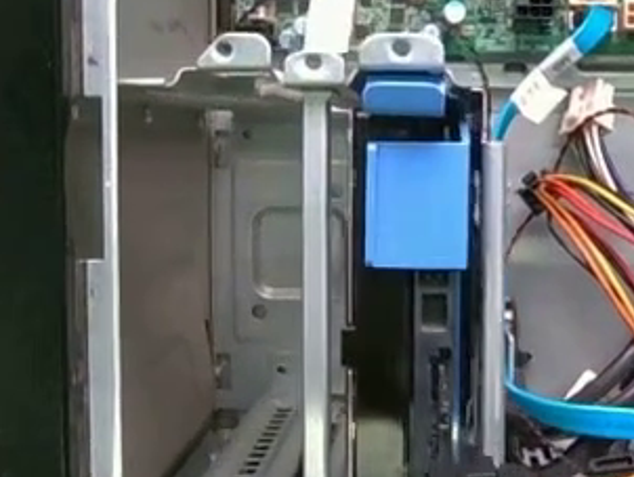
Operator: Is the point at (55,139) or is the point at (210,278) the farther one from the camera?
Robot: the point at (210,278)
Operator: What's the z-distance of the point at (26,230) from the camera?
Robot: roughly 166 mm
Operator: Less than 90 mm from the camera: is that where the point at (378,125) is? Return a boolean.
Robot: false
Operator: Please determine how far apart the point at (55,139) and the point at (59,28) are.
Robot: roughly 21 mm
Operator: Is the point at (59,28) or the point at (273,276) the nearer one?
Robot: the point at (59,28)
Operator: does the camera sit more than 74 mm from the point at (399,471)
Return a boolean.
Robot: true
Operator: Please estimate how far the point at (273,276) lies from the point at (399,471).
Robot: roughly 163 mm
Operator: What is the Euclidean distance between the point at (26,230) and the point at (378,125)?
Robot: roughly 71 mm
